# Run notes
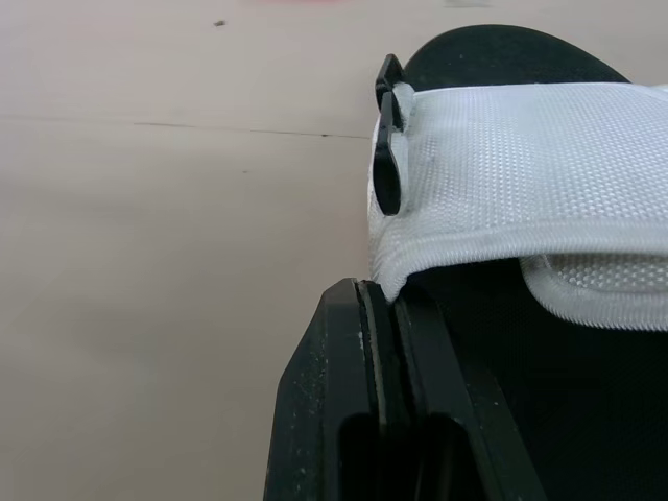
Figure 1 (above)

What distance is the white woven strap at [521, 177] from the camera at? roughly 86 mm
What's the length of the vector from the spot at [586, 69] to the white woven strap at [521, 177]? roughly 92 mm
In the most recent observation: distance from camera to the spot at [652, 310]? roughly 83 mm
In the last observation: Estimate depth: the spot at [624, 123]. roughly 104 mm
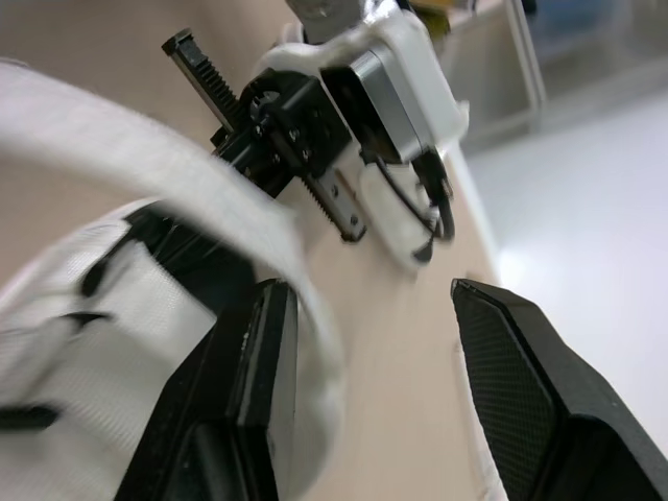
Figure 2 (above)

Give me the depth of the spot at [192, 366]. roughly 65 mm
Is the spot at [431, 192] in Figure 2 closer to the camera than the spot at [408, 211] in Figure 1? no
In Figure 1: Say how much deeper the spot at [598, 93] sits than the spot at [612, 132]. roughly 20 mm
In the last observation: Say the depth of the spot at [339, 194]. roughly 201 mm
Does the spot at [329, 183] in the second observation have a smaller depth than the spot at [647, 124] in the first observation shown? no
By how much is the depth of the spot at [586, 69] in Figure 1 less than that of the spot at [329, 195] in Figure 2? 51 mm
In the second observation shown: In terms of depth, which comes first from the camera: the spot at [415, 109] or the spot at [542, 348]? the spot at [542, 348]
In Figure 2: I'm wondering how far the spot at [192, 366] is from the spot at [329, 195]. roughly 140 mm
